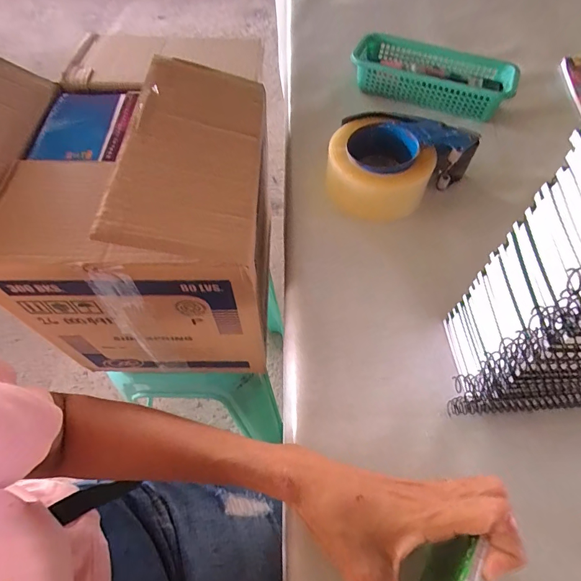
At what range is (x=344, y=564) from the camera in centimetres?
22.3

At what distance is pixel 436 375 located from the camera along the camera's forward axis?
342 mm

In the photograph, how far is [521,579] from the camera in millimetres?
272

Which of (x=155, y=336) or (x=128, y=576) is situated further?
(x=155, y=336)

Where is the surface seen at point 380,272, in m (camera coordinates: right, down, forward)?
(0.096, -0.019, 0.399)

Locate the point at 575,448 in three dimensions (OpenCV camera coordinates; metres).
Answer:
(0.235, 0.130, 0.311)

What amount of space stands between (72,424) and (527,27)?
88.8 centimetres

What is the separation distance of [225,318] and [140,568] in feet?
0.827

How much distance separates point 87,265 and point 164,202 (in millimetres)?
91

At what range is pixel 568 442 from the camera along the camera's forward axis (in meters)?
0.313

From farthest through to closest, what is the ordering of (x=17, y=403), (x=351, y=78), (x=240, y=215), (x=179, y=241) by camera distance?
1. (x=351, y=78)
2. (x=240, y=215)
3. (x=179, y=241)
4. (x=17, y=403)

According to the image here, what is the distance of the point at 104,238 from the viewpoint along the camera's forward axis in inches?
12.77

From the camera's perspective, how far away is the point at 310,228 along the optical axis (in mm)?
417

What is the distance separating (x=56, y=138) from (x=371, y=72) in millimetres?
409

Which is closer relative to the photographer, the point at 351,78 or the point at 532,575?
the point at 532,575

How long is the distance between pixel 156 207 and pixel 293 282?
15.2cm

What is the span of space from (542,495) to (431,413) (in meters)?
0.099

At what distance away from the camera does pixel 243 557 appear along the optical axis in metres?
0.418

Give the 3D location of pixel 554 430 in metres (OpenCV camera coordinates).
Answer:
(0.221, 0.117, 0.316)

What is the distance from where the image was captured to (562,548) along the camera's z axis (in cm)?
28.2

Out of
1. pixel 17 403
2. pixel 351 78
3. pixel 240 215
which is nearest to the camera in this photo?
pixel 17 403

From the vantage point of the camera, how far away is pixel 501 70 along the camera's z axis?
51.0 cm

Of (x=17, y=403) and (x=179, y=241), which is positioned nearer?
(x=17, y=403)
